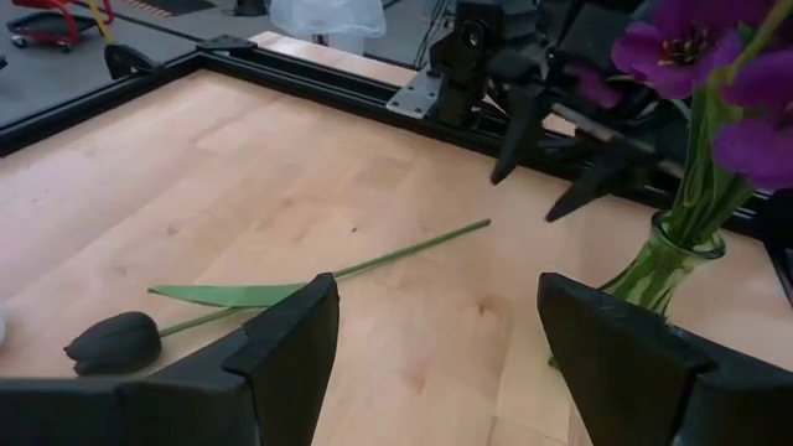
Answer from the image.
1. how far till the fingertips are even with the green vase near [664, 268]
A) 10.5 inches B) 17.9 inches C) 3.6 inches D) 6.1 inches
C
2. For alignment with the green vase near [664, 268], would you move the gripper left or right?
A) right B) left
A
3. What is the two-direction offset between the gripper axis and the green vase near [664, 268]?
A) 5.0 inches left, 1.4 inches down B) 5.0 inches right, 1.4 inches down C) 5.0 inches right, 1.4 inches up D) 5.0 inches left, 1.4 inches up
B
